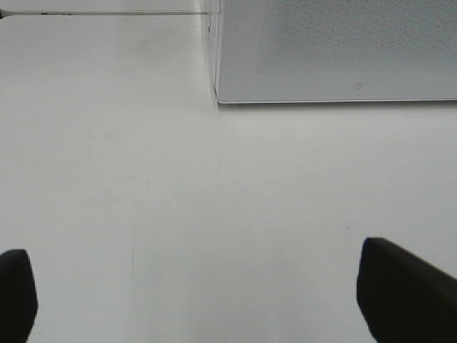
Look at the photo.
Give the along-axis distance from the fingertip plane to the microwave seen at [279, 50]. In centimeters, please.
39.8
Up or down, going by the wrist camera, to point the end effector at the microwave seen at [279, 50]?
up
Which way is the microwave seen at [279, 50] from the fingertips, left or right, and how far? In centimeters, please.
10.1 to the right
